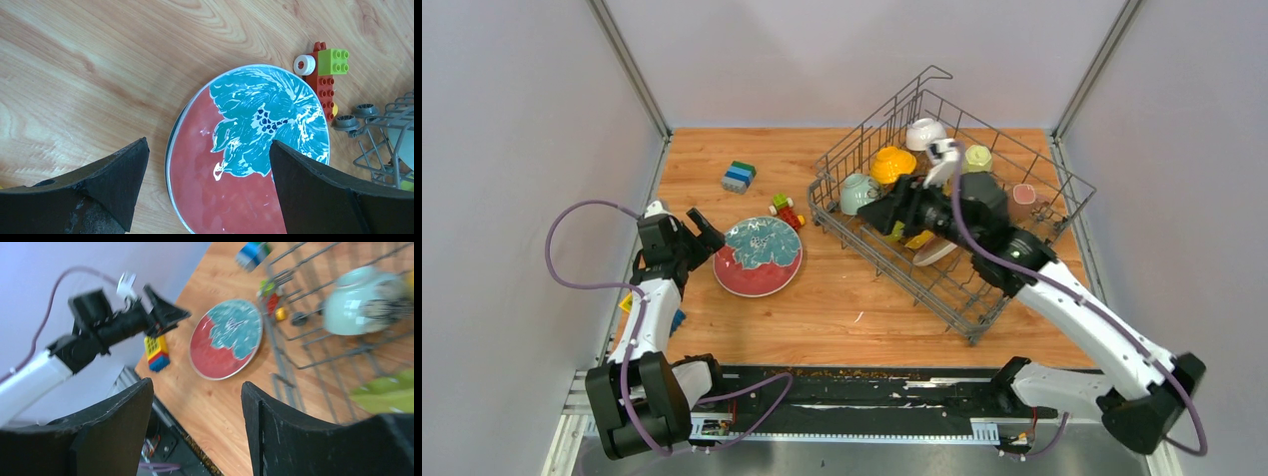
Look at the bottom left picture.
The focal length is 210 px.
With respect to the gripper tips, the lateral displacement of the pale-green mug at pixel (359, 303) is 21.6 cm right.
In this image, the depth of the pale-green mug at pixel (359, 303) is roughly 28.4 cm.
